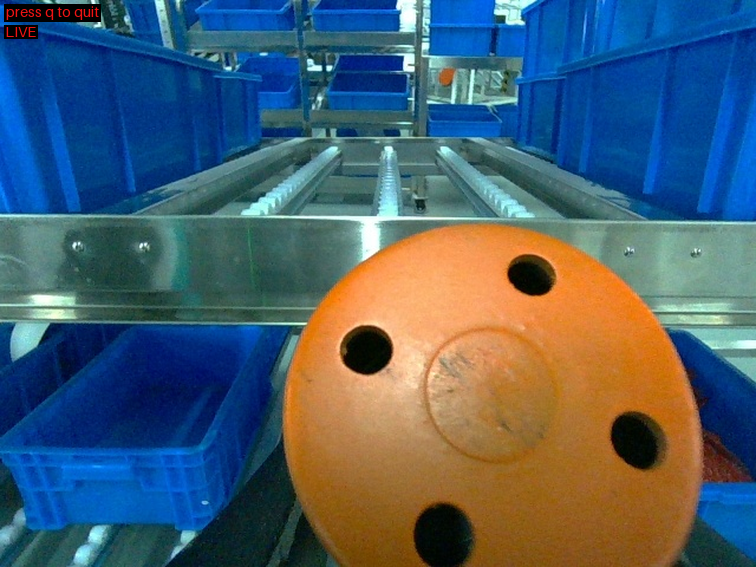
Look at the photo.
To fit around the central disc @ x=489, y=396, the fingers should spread 1.9cm.
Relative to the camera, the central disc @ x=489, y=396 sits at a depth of 7.0cm.
